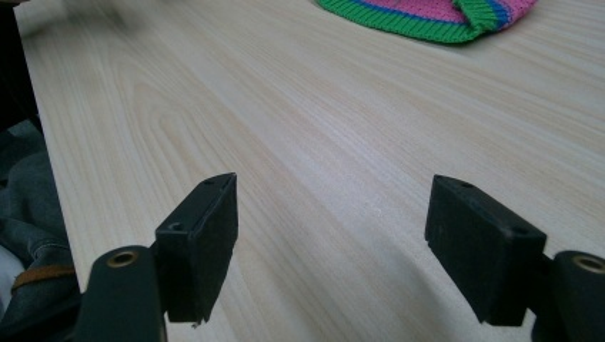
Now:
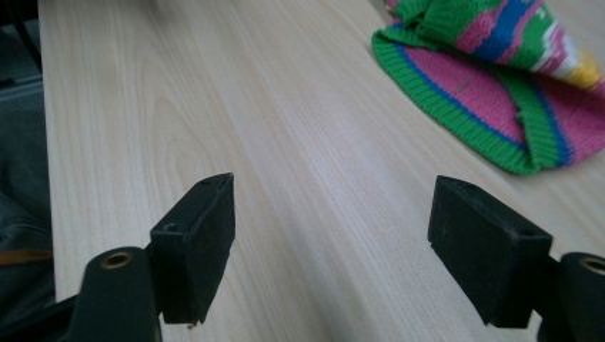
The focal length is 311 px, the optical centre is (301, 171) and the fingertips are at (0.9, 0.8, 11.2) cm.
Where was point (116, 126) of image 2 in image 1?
[102, 113]
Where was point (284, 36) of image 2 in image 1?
[235, 13]
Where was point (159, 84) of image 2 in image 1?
[134, 75]
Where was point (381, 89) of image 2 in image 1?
[328, 23]
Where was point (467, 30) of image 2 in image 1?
out of view
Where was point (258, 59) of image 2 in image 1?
[216, 34]
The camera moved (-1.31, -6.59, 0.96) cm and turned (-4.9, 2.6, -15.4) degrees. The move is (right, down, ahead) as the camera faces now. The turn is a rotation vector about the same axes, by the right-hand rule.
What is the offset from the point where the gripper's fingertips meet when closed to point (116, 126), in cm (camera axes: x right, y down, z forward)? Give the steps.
In image 1: (102, 113)
Lens distortion: small
Corrected for the turn = (102, 113) rotated by (4.9, -2.6, 15.4) degrees = (104, 27)
Disparity in y = 27 − 126 = -99 px
Pixels from centre = 27 − 171 = -144 px
Depth = (focal length × move down − pixels from centre × move ahead) ÷ disparity = (311 × (-6.59) − (-144) × 0.96) ÷ (-99) = (-2049.49 − (-138.24)) ÷ (-99) = -1911.25 ÷ (-99) = 19.3 cm
Right of the camera ≈ -11.6 cm
Down from the camera ≈ -2.9 cm
From the fingertips = (right, down, depth) − fingertips = (-11.6, -2.9, 19.3) − (0.9, 0.8, 11.2) = (-12.5, -3.7, 8.1) cm
Between the fingers? no
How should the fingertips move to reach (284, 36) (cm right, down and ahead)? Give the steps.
In image 1: (235, 13)
Lens distortion: small
Corrected for the turn = (235, 13) rotated by (4.9, -2.6, 15.4) degrees = (267, -38)
Disparity in y = -38 − 36 = -74 px
Pixels from centre = -38 − 171 = -209 px
Depth = (focal length × move down − pixels from centre × move ahead) ÷ disparity = (311 × (-6.59) − (-209) × 0.96) ÷ (-74) = (-2049.49 − (-200.64)) ÷ (-74) = -1848.85 ÷ (-74) = 25.0 cm
Right of the camera ≈ -1.3 cm
Down from the camera ≈ -11.0 cm
From the fingertips = (right, down, depth) − fingertips = (-1.3, -11.0, 25.0) − (0.9, 0.8, 11.2) = (-2.2, -11.8, 13.8) cm
Between the fingers? no
